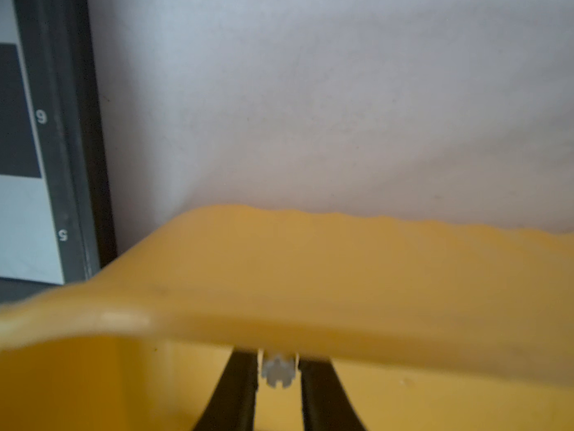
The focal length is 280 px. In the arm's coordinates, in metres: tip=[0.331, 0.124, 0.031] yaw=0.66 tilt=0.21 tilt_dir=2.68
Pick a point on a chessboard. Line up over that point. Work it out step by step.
Chessboard: at (3, 229)
Spot straight below the gripper: (277, 301)
Error right in the picture: about -0.089 m
Error up in the picture: about 0.035 m
Picture right, in the arm's axes = (cos(yaw), sin(yaw)) = (cos(0.66), sin(0.66)) = (0.790, 0.613)
Picture up, in the arm's axes = (-sin(yaw), cos(yaw)) = (-0.613, 0.790)
Move = error right * picture right + error up * picture up = -0.089 * (0.790, 0.613) + 0.035 * (-0.613, 0.790) = (-0.092, -0.027) m
Target = tip + move = (0.331, 0.124) + (-0.092, -0.027) = (0.239, 0.097) m
Distance to move = sqrt((-0.092)^2 + (-0.027)^2) = 0.096 m
Already lined up (within 0.02 m)? 0.096 >= 0.02, so no
